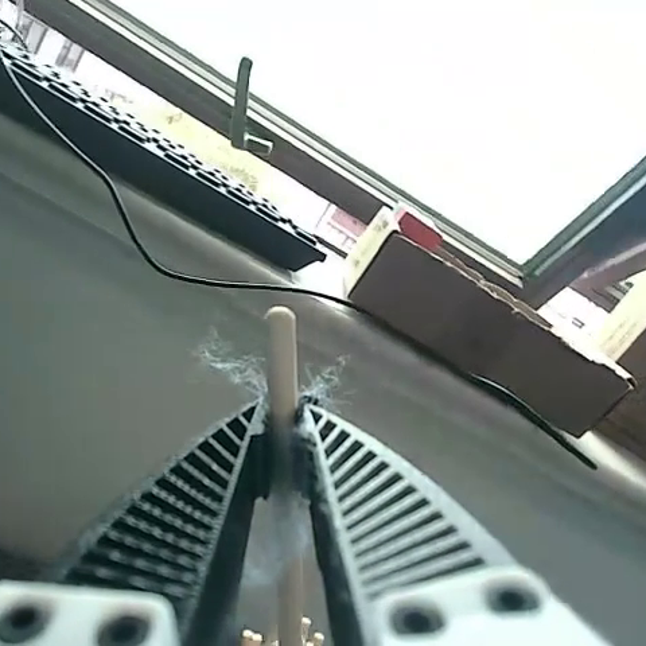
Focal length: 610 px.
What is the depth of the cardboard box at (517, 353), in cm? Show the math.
Real size: about 18.3 cm
Opposite edges: (364, 253), (606, 412)
Apparent size = sqrt((606 - 364)^2 + (412 - 253)^2) = 290 px
Distance from the camera = focal length * real size / apparent size = 610 * 18.3 / 290 = 38.5 cm
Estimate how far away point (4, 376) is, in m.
0.395
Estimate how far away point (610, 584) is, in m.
0.467
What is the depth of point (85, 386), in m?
0.400
